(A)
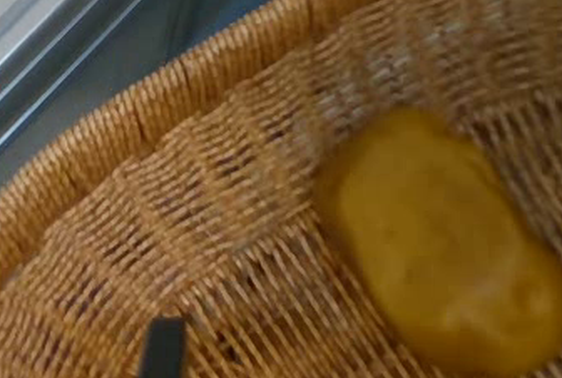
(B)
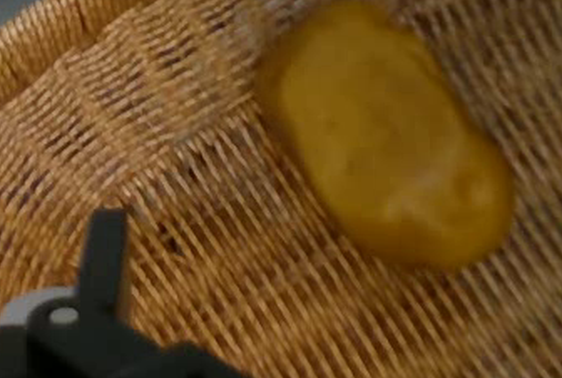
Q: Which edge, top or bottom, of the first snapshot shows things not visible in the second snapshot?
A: top
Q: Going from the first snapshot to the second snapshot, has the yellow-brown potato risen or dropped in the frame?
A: risen
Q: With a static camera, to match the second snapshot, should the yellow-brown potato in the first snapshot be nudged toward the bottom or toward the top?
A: toward the top
